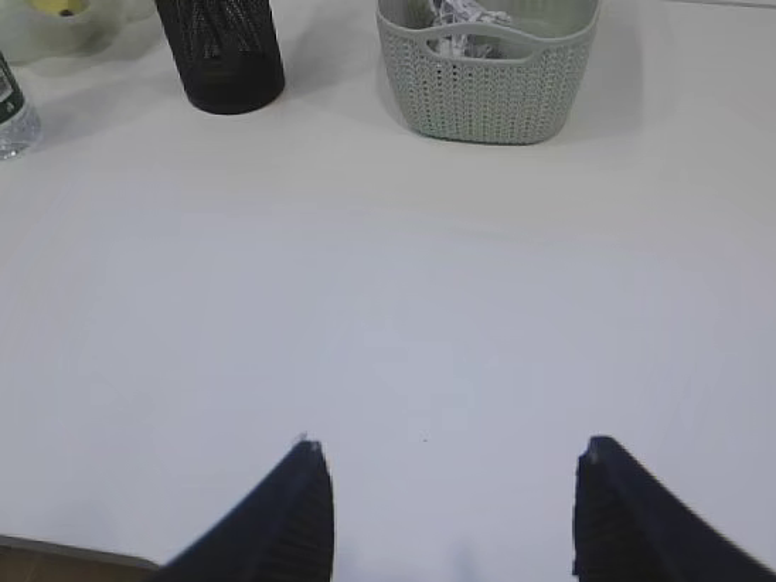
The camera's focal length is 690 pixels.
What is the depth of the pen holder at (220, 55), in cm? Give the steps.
Physical size ≈ 7.4 cm
Opposite edges: (176, 62), (276, 40)
Size in the image = √((276 − 176)² + (62 − 40)²) = 102 px
Depth = focal length × physical size / size in the image = 690 × 7.4 / 102 = 50.1 cm
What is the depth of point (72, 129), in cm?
53.4
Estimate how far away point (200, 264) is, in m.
0.446
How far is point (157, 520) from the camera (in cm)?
34.1
